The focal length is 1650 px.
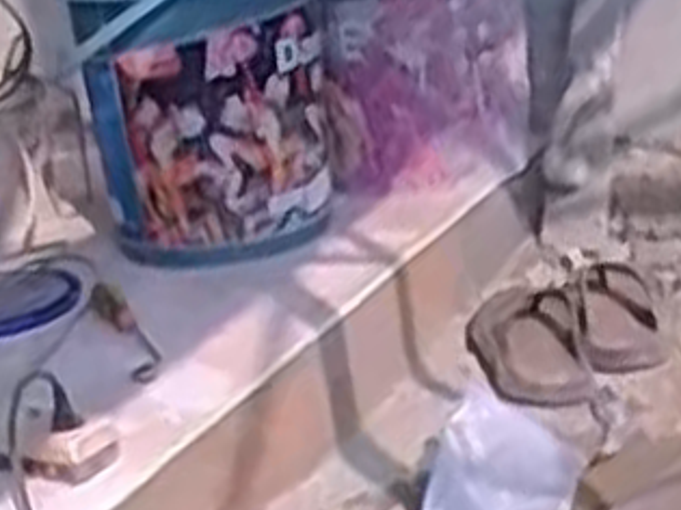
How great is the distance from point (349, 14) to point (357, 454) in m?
0.558

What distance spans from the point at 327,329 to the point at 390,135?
0.423 meters

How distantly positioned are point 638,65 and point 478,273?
1.166 ft

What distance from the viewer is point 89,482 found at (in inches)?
54.24

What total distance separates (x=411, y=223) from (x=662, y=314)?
31.1 cm

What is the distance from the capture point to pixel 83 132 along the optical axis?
7.152ft

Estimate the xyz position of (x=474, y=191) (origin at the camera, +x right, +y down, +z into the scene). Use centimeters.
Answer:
(16.2, -7.7, 202.3)

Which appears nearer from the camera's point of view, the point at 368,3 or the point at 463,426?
the point at 463,426

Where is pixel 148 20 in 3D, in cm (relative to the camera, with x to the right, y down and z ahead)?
(-21.2, -25.8, 181.4)

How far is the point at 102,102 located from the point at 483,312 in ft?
1.660

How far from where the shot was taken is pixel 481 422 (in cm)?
155.1

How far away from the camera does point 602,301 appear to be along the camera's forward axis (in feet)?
6.415

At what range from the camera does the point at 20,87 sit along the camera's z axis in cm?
210.2

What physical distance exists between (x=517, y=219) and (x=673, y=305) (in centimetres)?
26.5

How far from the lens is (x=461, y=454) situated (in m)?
1.550

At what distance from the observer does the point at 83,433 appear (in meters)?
1.379

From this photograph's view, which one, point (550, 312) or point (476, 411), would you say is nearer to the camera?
point (476, 411)

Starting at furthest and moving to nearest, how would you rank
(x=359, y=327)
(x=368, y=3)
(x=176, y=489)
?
(x=368, y=3) → (x=359, y=327) → (x=176, y=489)

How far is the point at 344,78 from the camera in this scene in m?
2.041

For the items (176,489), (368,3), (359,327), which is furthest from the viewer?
(368,3)

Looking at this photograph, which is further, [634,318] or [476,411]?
[634,318]

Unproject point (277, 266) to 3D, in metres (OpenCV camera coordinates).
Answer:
(-0.070, 0.013, 1.827)

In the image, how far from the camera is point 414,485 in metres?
1.533
